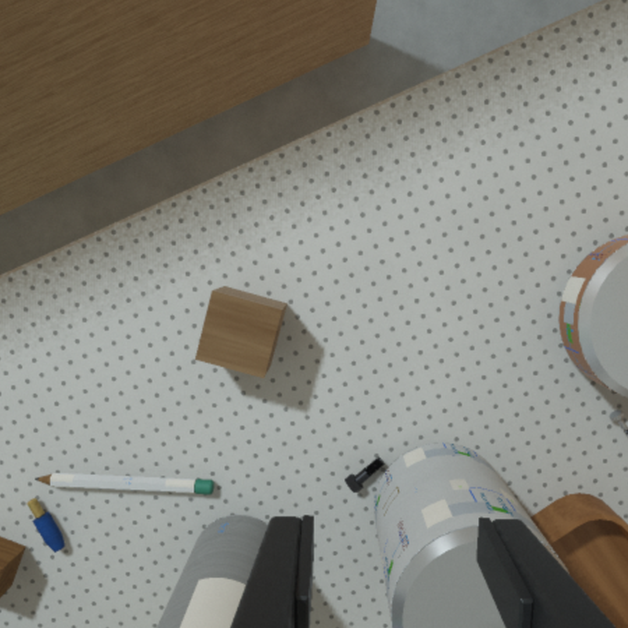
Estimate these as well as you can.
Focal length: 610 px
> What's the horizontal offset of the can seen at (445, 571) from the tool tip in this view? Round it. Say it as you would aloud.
Right: three centimetres
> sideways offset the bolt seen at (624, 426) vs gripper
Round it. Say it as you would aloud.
Right: fifteen centimetres
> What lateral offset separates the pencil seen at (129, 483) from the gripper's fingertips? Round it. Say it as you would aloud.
Left: thirteen centimetres
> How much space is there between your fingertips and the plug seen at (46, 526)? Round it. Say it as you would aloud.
Twenty-eight centimetres
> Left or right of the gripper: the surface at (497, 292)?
Right
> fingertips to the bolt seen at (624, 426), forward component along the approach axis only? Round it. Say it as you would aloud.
Twenty centimetres
